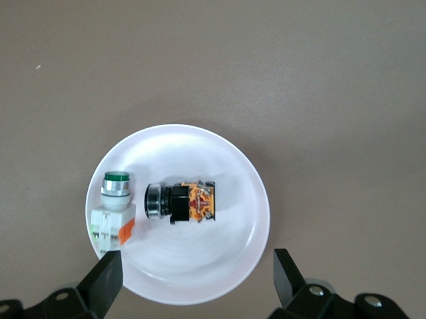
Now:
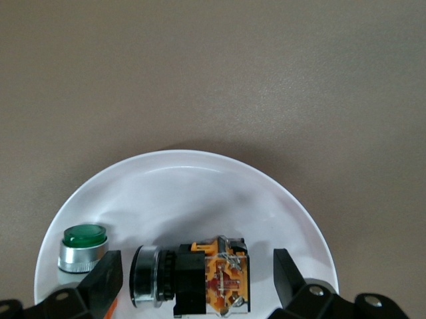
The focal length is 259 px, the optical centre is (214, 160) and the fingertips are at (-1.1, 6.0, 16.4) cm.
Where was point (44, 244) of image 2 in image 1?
[91, 182]
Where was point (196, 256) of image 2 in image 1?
[183, 190]
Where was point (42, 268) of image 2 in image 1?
[91, 194]
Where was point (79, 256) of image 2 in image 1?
[114, 186]
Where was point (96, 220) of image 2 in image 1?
[123, 169]
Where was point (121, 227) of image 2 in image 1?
[138, 174]
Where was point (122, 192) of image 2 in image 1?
[138, 152]
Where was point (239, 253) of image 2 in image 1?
[210, 186]
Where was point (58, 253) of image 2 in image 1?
[101, 185]
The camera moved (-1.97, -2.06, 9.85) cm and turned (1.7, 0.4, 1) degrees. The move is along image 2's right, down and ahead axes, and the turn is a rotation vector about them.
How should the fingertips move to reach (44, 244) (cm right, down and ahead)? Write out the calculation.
Same point in image 1: (91, 182)
Lens distortion: small
Without the rotation = (91, 182) rotated by (-1.7, -0.4, -1) degrees = (89, 192)
Disparity in y = 192 − 244 = -52 px
Pixels from centre = 192 − 160 = 32 px
Depth = (focal length × move down − pixels from centre × move ahead) / disparity = (259 × (-2.06) − 32 × 9.85) / (-52) = (-533.54 − 315.2) / (-52) = -848.74 / (-52) = 16.3 cm
Right of the camera ≈ -10.9 cm
Down from the camera ≈ 5.4 cm
From the fingertips = (right, down, depth) − fingertips = (-10.9, 5.4, 16.3) − (-1.1, 6.0, 16.4) = (-9.8, -0.6, -0.1) cm
Is that point where the fingertips would close? no
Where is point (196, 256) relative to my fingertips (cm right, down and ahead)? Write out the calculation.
Same point in image 1: (183, 190)
Lens distortion: small
Without the rotation = (183, 190) rotated by (-1.7, -0.4, -1) degrees = (182, 198)
Disparity in y = 198 − 256 = -58 px
Pixels from centre = 198 − 160 = 38 px
Depth = (focal length × move down − pixels from centre × move ahead) / disparity = (259 × (-2.06) − 38 × 9.85) / (-58) = (-533.54 − 374.3) / (-58) = -907.84 / (-58) = 15.7 cm
Right of the camera = (x − centre x) × depth / focal length = (196 − 214) × 15.7 / 259 = -1.1 cm
Down from the camera = (y − centre y) × depth / focal length = (256 − 160) × 15.7 / 259 = 5.8 cm
From the fingertips = (right, down, depth) − fingertips = (-1.1, 5.8, 15.7) − (-1.1, 6.0, 16.4) = (0.0, -0.2, -0.7) cm
Is that point where the fingertips would close? yes
